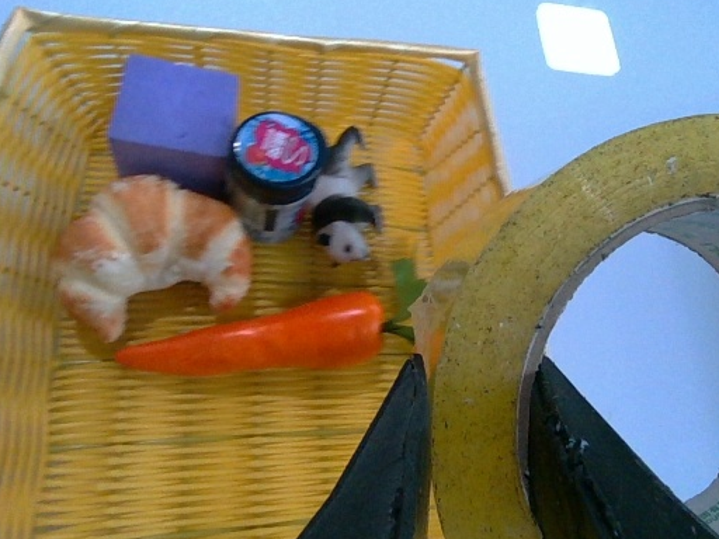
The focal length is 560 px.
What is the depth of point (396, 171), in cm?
39.7
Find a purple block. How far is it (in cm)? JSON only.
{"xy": [174, 124], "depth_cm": 29.8}
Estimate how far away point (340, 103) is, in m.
0.387
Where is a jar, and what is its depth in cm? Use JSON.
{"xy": [277, 153], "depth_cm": 28.6}
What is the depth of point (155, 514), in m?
0.274
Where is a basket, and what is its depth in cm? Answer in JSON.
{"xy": [118, 476], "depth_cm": 27.6}
